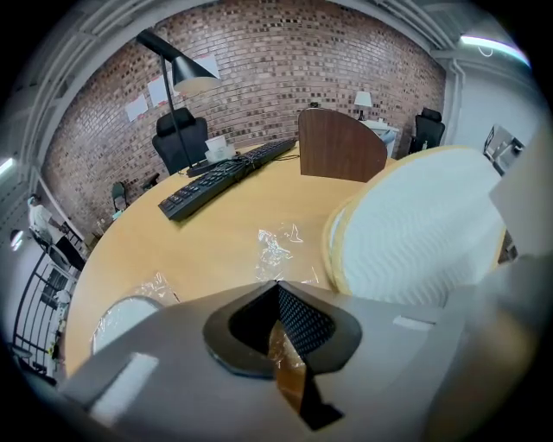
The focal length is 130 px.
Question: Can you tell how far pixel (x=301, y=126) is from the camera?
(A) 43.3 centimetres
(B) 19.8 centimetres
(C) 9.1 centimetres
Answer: B

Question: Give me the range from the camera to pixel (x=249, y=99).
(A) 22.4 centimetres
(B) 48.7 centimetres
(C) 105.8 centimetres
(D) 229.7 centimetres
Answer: C

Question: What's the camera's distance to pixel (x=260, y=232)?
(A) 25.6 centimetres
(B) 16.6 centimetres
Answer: B

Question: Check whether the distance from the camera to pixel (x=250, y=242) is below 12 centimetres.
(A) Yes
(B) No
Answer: B

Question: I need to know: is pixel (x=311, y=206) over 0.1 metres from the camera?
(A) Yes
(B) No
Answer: A

